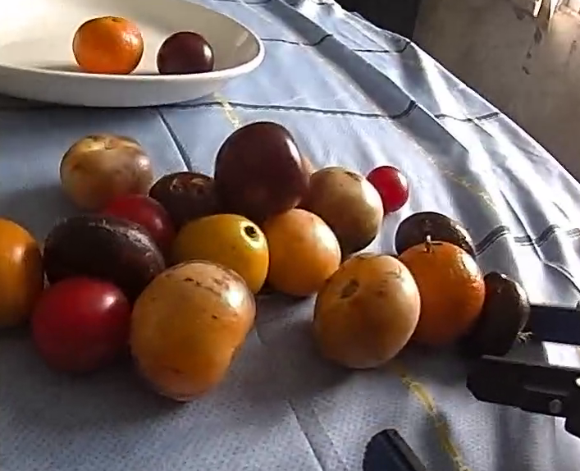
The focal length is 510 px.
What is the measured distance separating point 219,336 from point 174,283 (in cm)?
2.1

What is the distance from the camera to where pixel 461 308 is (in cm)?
20.3

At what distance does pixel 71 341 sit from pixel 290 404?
7.9 centimetres

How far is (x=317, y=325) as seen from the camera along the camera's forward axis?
0.183 meters

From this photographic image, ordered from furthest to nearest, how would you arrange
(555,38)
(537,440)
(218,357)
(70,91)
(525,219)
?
1. (555,38)
2. (525,219)
3. (70,91)
4. (537,440)
5. (218,357)

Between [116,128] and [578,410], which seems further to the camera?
[116,128]

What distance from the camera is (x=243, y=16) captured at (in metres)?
0.569

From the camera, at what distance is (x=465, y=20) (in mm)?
1596

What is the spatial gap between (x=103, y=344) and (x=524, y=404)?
15.4 centimetres

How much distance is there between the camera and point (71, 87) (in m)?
0.249

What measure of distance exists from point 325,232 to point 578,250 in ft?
0.908

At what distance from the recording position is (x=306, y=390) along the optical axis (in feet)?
0.582

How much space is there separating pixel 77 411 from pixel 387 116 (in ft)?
1.216

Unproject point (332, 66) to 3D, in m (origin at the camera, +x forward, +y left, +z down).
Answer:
(0.498, -0.050, -0.171)

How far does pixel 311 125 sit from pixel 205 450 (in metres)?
0.267

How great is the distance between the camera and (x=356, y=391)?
183 mm

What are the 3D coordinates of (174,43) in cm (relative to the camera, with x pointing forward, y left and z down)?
(31.4, 7.0, -13.0)

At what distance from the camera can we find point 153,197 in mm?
216

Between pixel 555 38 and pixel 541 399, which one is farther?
pixel 555 38

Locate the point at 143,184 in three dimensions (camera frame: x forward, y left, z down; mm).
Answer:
(210, 62, -23)

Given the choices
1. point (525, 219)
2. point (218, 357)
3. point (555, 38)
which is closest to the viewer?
point (218, 357)

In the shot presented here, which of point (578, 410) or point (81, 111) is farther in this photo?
point (81, 111)

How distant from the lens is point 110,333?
0.147m
